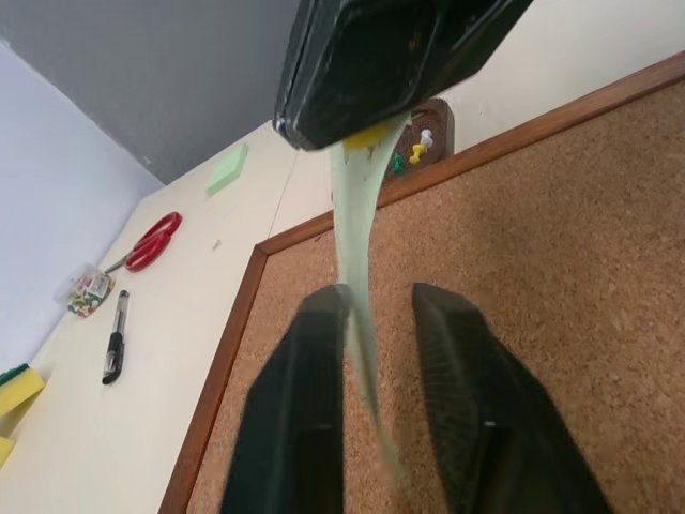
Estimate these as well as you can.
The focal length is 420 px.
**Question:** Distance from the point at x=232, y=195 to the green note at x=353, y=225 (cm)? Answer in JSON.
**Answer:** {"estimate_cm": 40.9}

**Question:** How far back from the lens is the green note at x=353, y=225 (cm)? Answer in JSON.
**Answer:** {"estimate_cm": 9.3}

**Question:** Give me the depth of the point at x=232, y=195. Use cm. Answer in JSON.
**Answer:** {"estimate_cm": 47.7}

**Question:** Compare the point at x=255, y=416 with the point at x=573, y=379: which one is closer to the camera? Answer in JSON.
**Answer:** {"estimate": "point at x=255, y=416"}

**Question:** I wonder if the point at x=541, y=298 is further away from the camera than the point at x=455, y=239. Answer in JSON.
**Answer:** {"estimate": false}

